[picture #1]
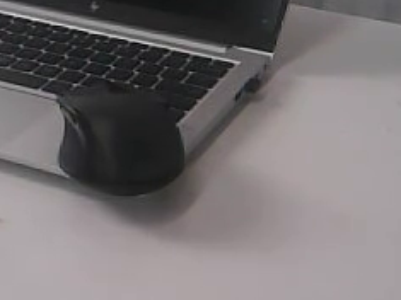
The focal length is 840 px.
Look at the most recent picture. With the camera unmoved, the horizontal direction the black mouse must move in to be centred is right.
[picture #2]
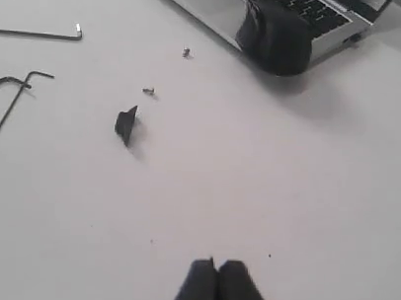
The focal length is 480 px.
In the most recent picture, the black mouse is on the right.
